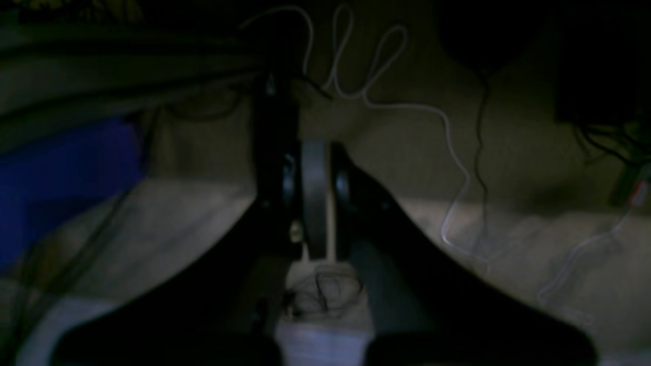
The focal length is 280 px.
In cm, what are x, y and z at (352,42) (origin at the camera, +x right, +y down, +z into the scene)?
(2.9, -16.1, 31.8)

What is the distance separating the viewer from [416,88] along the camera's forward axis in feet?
1.094

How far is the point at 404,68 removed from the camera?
0.326 meters

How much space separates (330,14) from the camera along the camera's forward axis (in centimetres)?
30.6

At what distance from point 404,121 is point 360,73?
80 mm

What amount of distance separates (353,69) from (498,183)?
0.780ft

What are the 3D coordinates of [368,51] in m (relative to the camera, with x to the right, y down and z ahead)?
(0.048, -0.153, 0.322)

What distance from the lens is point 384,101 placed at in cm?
34.2

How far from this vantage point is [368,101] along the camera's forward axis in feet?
1.127

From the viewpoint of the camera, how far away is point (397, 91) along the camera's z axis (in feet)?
1.105

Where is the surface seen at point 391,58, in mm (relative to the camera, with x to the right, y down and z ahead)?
(74, -145, 323)

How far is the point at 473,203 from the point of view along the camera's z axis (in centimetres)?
37.6

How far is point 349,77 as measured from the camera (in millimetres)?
334

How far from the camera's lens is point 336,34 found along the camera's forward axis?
0.315 metres
